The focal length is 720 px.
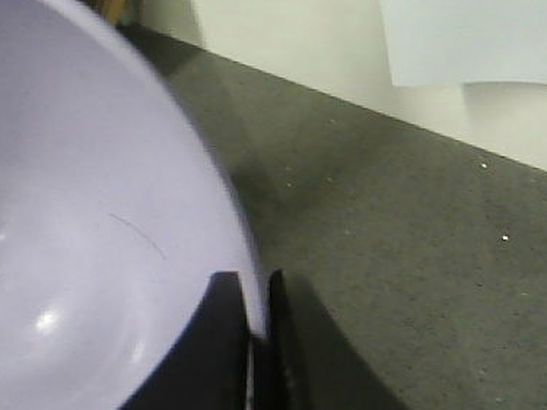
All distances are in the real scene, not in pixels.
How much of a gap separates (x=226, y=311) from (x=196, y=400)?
22 millimetres

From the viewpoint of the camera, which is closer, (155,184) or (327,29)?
(155,184)

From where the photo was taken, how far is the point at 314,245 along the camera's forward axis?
0.671 metres

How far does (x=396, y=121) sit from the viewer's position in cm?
77.6

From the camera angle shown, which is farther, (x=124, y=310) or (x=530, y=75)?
(x=530, y=75)

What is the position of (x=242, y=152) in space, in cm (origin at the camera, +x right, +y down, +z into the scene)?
(-3.3, -5.9, 80.4)

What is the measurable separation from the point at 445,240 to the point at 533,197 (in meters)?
0.090

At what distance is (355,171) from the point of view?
0.733 metres

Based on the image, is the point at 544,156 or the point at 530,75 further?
the point at 544,156

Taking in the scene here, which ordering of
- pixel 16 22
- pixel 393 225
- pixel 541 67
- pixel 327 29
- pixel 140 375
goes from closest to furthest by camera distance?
pixel 16 22 < pixel 140 375 < pixel 541 67 < pixel 393 225 < pixel 327 29

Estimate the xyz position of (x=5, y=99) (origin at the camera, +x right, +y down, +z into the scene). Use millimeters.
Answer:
(-53, -21, 141)

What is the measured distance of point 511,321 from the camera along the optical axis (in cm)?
56.4

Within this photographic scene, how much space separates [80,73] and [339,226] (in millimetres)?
560

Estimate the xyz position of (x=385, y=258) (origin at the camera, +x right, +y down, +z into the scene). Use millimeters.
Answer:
(99, 47, 638)

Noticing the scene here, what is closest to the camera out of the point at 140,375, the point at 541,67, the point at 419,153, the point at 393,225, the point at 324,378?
the point at 324,378

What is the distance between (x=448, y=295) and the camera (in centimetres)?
59.4

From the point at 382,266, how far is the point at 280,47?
35.2 centimetres

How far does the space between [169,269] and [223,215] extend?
0.087ft

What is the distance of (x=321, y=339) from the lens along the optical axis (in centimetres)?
9.4

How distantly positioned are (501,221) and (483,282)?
0.233 feet

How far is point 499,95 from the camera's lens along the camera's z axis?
66.4 cm

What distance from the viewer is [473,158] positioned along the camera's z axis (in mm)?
705

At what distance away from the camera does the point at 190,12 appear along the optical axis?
3.101ft
